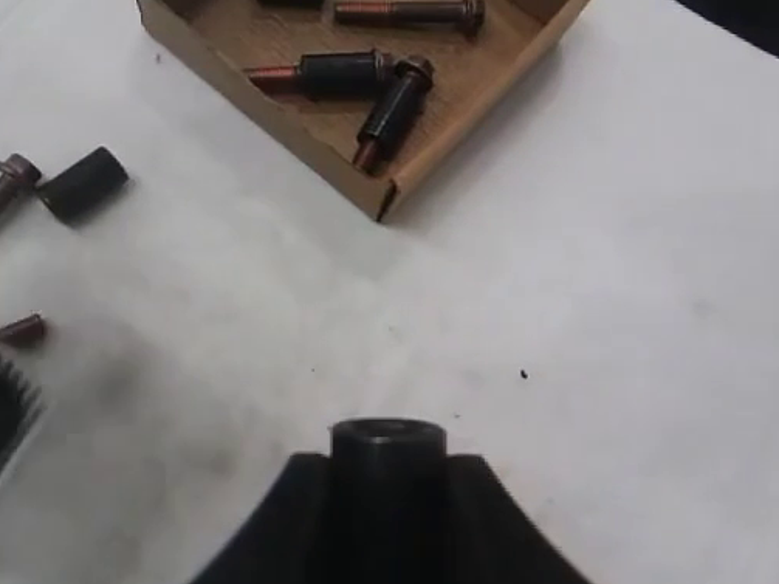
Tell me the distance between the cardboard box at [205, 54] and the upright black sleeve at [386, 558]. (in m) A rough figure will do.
~0.28 m
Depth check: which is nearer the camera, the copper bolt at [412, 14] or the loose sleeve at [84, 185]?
The loose sleeve
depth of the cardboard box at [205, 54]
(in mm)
~334 mm
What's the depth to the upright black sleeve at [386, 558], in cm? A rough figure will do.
~10 cm
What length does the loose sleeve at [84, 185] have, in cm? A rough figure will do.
~3 cm
